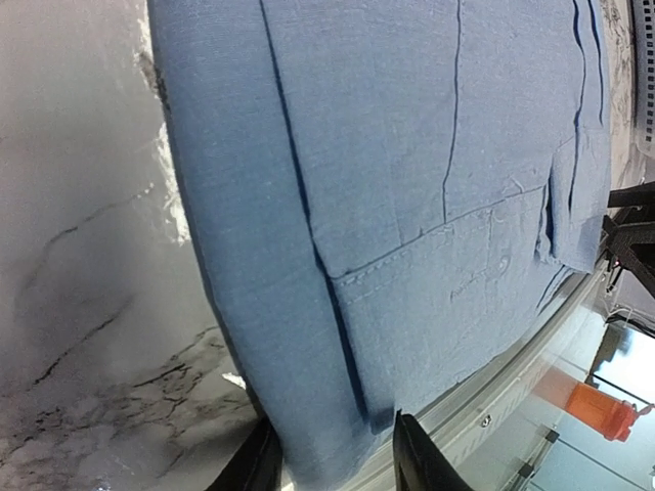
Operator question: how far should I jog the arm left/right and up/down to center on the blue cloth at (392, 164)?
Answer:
Adjust 1.3 cm right and 7.3 cm up.
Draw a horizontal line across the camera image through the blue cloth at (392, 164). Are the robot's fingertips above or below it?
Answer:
In the camera image, the robot's fingertips are below the blue cloth at (392, 164).
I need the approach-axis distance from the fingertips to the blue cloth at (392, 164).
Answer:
About 1.7 cm, forward only.
